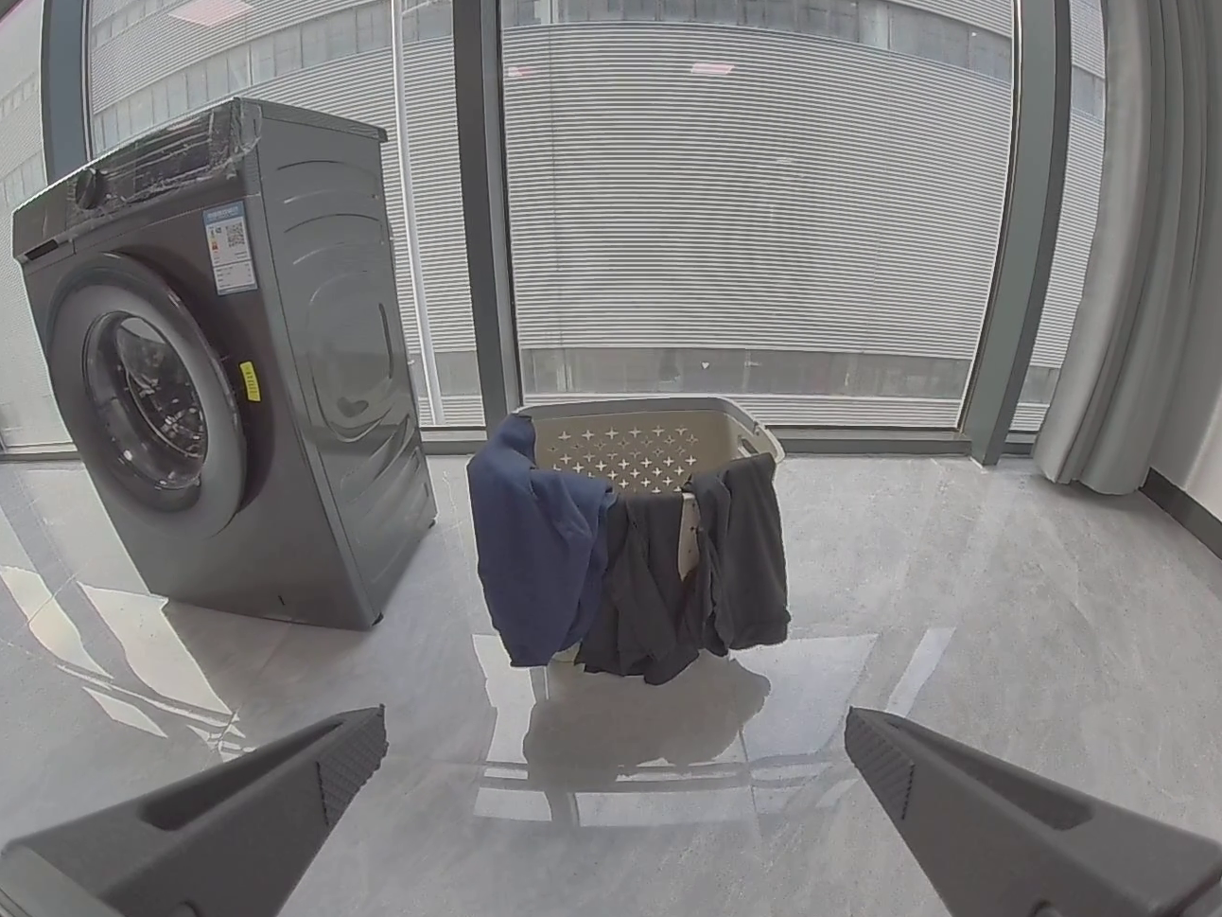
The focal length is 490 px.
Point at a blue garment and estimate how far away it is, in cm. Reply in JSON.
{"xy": [541, 525], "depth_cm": 55.7}
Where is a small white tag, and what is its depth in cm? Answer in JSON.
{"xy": [226, 227], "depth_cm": 46.9}
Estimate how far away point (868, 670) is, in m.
0.712
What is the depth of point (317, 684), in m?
0.701
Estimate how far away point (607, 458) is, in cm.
84.4
